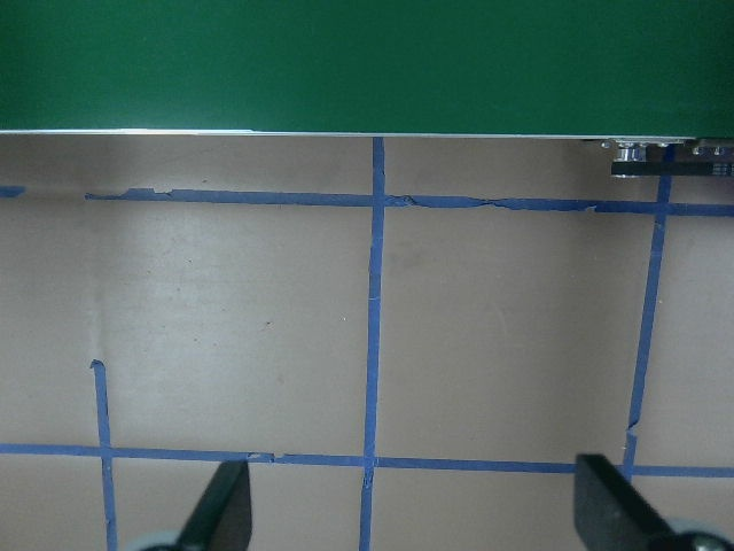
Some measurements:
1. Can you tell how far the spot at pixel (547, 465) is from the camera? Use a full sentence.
In camera coordinates, the spot at pixel (547, 465) has a depth of 49.2cm.
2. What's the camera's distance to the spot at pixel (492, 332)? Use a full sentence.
From the viewpoint of this photo, the spot at pixel (492, 332) is 47.1cm away.
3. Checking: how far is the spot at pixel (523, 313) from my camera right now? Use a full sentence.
Along the camera's viewing axis, the spot at pixel (523, 313) is 46.7cm out.
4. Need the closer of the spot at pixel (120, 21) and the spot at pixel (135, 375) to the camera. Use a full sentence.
Checking the spot at pixel (120, 21) against the spot at pixel (135, 375), the one with less depth is the spot at pixel (120, 21).
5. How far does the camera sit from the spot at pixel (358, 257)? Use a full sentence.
The estimated depth of the spot at pixel (358, 257) from the camera is 46.1cm.
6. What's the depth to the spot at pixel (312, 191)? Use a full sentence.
From the look of it, the spot at pixel (312, 191) is 45.1cm from the camera.
